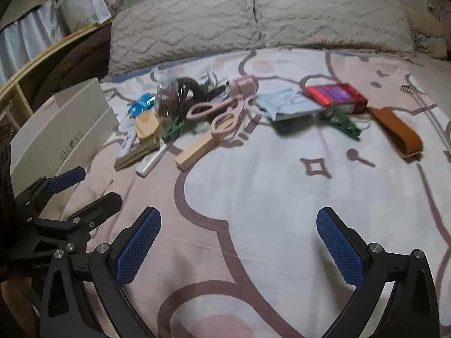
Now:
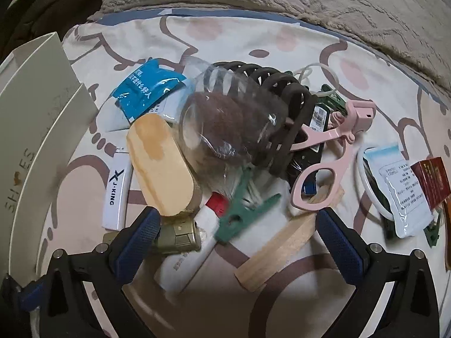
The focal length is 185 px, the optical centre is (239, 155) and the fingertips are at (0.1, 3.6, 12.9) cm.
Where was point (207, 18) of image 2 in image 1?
[176, 67]
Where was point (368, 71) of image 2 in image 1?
[275, 61]
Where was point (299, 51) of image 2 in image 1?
[226, 68]
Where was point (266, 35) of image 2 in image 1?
[207, 66]
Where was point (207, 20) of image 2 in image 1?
[176, 68]
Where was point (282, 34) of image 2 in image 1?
[216, 62]
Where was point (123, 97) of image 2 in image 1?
[133, 110]
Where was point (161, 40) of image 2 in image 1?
[152, 85]
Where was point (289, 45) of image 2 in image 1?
[220, 67]
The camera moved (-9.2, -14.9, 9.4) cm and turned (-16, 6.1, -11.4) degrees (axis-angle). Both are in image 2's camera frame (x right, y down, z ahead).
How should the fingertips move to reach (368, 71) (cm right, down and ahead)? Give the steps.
In image 1: (275, 61)
Lens distortion: too large to triangulate
Depth by eye ≈ 18.4 cm
Right of the camera ≈ 17.4 cm
Down from the camera ≈ -11.4 cm
Offset = (right, down, depth) - fingertips = (17.4, -11.4, 18.4) - (0.1, 3.6, 12.9) = (17.3, -15.0, 5.5) cm
Would the fingertips close on that exact spot? no
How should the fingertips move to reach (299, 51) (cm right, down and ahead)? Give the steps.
In image 1: (226, 68)
Lens distortion: too large to triangulate
Depth by eye ≈ 19.8 cm
Right of the camera ≈ 7.7 cm
Down from the camera ≈ -13.2 cm
Offset = (right, down, depth) - fingertips = (7.7, -13.2, 19.8) - (0.1, 3.6, 12.9) = (7.6, -16.8, 6.9) cm
Would the fingertips close on that exact spot? no
